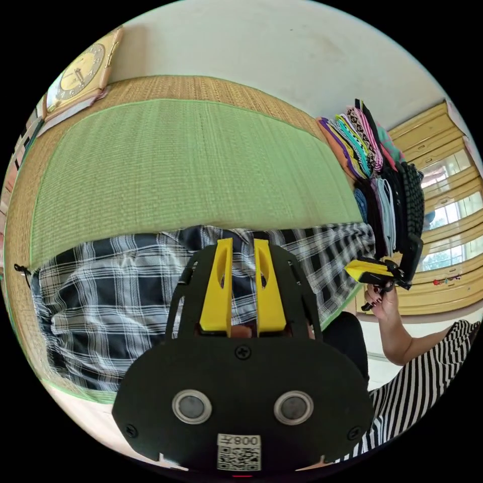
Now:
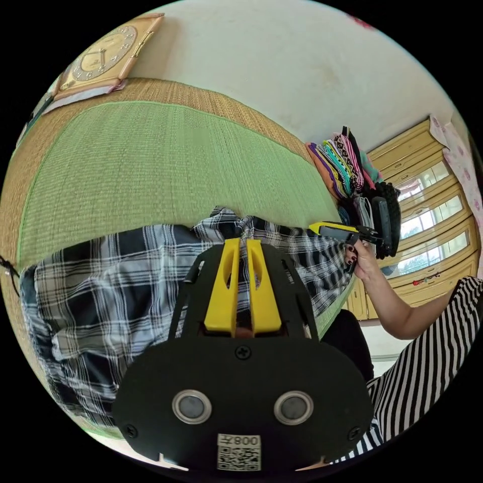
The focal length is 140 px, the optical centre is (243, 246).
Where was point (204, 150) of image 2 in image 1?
[174, 141]
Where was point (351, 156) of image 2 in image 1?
[367, 131]
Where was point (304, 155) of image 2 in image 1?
[313, 130]
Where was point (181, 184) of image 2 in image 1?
[146, 182]
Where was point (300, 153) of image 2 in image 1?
[307, 128]
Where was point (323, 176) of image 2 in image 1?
[336, 153]
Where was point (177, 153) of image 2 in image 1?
[145, 151]
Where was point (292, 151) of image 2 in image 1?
[295, 126]
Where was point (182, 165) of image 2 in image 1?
[149, 162]
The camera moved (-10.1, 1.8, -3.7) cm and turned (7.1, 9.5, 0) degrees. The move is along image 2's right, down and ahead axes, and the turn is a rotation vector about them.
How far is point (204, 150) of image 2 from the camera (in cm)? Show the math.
In image 1: (174, 141)
Lens distortion: too large to triangulate
Depth ≈ 27.3 cm
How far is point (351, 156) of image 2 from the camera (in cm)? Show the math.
In image 1: (367, 131)
Lens distortion: too large to triangulate
Depth ≈ 58.3 cm
